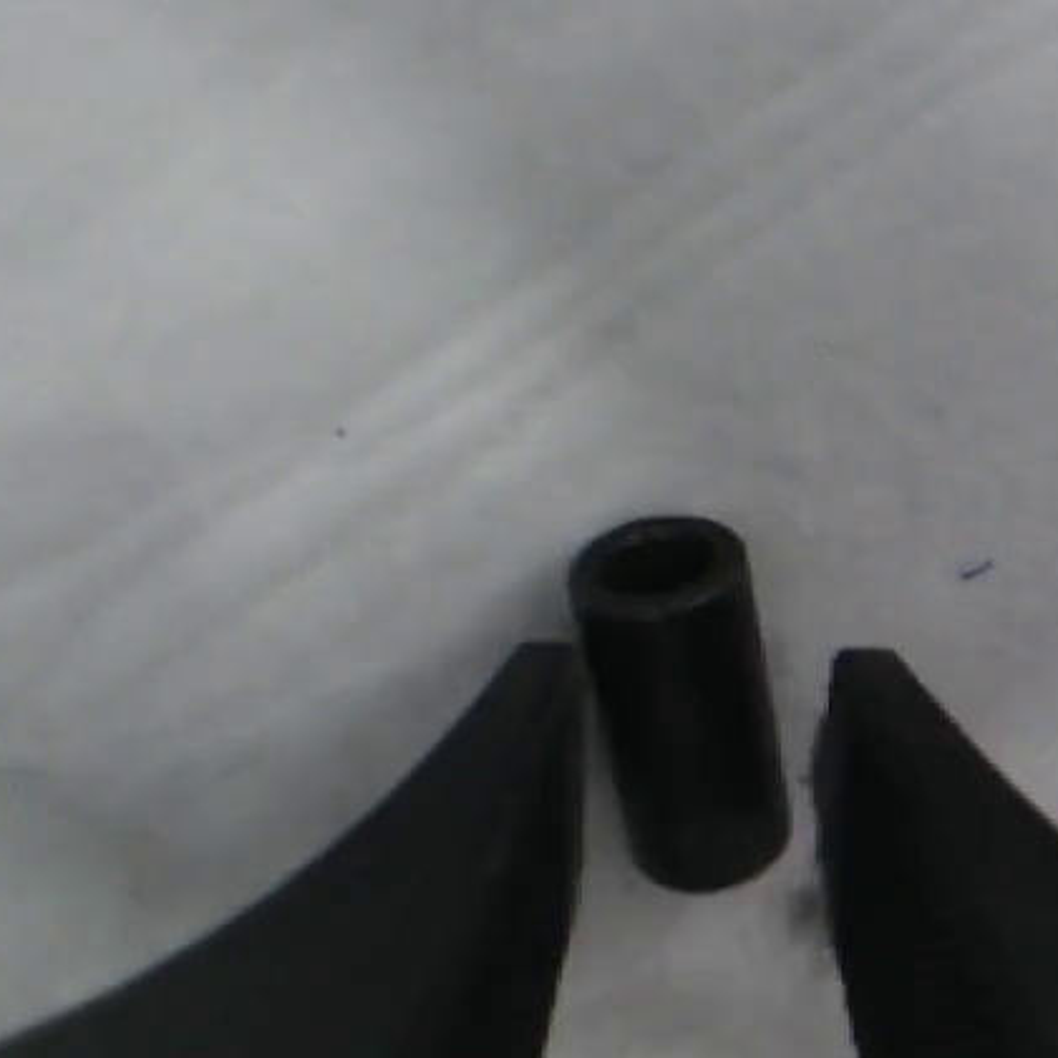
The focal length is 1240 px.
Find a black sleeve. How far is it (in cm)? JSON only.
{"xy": [683, 696], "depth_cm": 11.9}
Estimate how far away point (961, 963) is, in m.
0.071
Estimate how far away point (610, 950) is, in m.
0.149
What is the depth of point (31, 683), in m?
0.123
